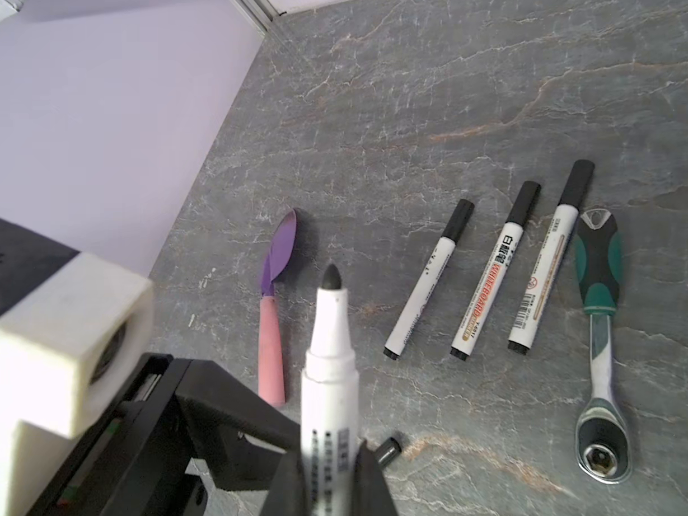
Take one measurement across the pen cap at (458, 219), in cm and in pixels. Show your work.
Real span ≈ 3.4 cm
Endpoints: (449, 238), (468, 200)
Apparent span = √((468 - 449)² + (238 - 200)²) = 42 px
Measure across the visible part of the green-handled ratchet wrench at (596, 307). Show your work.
Real span ≈ 15.4 cm
Endpoints: (592, 210), (605, 482)
Apparent span = √((605 - 592)² + (482 - 210)²) = 272 px
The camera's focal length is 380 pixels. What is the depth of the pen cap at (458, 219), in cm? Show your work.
Distance from the camera = focal length · real span / apparent span = 380 · 3.4 / 42 = 30.8 cm
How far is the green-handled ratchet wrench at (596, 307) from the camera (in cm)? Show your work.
Distance from the camera = focal length · real span / apparent span = 380 · 15.4 / 272 = 21.5 cm
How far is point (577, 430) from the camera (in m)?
0.23
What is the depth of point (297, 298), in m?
0.40
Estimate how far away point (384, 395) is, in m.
0.31
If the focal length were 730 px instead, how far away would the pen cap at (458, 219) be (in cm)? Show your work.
Distance from the camera = focal length · real span / apparent span = 730 · 3.4 / 42 = 59.1 cm
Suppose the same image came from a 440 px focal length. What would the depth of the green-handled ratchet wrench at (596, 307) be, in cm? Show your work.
Distance from the camera = focal length · real span / apparent span = 440 · 15.4 / 272 = 24.9 cm
